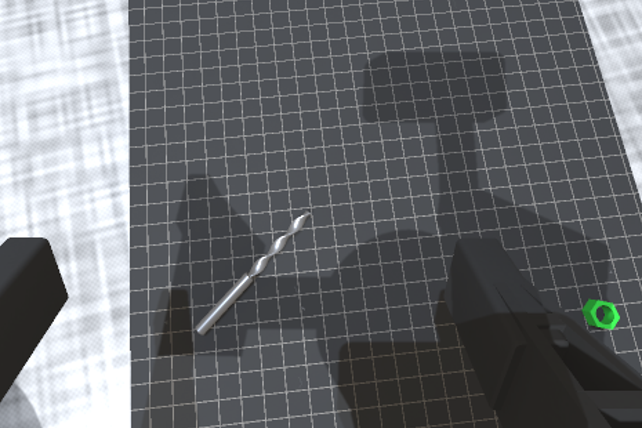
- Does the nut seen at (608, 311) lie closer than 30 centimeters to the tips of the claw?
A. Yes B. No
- A.
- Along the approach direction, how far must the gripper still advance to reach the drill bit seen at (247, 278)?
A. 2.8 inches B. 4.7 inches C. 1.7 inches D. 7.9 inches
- C.
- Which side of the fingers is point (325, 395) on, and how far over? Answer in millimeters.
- 20 millimeters to the right
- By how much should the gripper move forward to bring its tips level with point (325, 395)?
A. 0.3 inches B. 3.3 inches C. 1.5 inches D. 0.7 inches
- D.
